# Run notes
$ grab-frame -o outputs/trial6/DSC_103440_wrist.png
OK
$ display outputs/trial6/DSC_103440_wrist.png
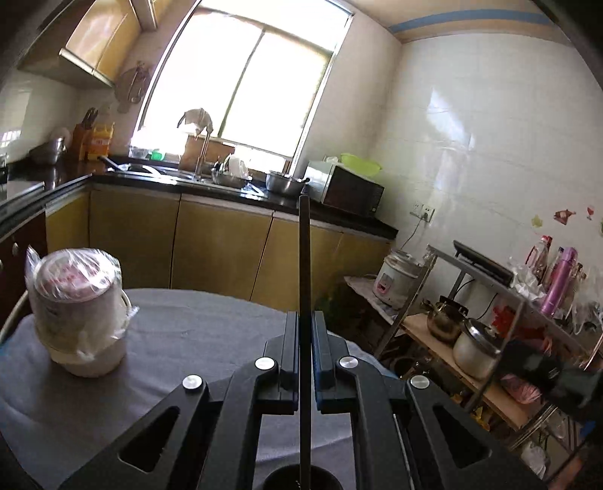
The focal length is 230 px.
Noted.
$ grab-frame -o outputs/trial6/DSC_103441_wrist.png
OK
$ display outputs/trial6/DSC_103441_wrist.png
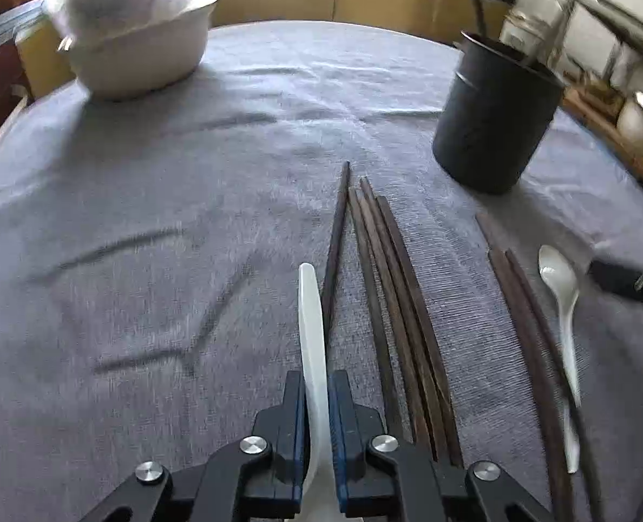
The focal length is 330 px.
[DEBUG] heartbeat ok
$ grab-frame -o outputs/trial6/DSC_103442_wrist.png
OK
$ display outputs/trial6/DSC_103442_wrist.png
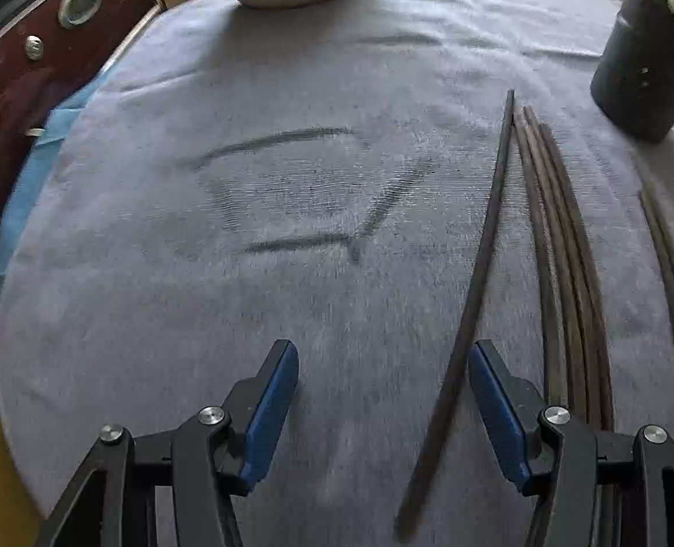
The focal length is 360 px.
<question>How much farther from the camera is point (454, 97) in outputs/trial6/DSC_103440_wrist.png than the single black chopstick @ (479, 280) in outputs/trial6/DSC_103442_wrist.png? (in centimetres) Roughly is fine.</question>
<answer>87 cm</answer>
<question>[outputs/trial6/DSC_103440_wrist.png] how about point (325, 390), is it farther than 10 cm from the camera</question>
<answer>no</answer>
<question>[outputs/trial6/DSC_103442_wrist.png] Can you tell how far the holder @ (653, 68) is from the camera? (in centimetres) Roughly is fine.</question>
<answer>12 cm</answer>
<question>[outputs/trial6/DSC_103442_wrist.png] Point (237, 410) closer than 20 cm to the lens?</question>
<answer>yes</answer>
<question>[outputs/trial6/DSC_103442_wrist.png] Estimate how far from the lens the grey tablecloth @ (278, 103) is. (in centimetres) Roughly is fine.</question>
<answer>20 cm</answer>
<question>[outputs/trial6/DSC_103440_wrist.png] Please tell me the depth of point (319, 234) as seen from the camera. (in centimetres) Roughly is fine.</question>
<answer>119 cm</answer>
